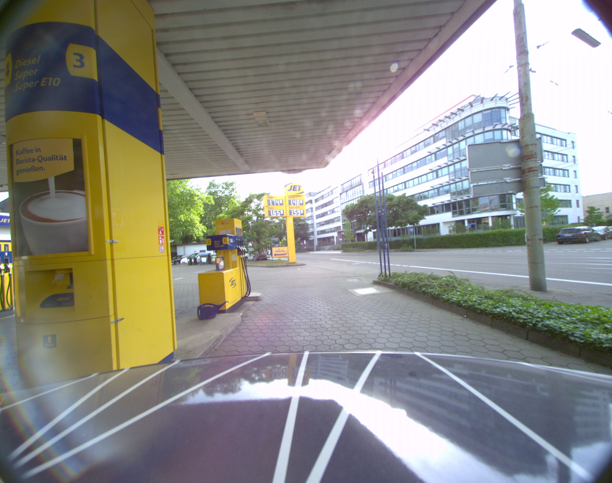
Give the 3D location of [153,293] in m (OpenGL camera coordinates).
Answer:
(-1.79, -0.58, -2.50)

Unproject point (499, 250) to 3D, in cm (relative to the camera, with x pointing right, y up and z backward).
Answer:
(1908, -64, -2139)

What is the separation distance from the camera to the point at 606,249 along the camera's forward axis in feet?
51.1

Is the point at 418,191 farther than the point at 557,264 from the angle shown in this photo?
Yes

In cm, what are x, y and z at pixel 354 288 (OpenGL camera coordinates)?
(183, -175, -837)

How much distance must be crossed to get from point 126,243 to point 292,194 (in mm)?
19286

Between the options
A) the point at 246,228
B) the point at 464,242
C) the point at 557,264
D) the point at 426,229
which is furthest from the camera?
the point at 426,229

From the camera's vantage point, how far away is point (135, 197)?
7.71 ft

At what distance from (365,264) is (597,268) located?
464 inches

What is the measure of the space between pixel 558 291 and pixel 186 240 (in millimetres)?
72062

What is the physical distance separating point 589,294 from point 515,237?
22827 millimetres

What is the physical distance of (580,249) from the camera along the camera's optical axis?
56.1 ft

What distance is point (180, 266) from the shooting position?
2738 centimetres

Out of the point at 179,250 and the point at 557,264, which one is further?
the point at 179,250

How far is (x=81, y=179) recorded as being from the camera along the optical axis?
6.03 ft

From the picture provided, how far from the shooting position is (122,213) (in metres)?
2.18

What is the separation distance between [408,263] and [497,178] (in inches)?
420

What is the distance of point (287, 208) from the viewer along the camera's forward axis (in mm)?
20851

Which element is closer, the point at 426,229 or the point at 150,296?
the point at 150,296

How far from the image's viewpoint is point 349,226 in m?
51.3

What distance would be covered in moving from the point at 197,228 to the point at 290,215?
22708 mm

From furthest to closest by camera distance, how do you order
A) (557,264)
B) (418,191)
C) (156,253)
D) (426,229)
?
(418,191) → (426,229) → (557,264) → (156,253)

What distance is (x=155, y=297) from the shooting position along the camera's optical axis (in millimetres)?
2519
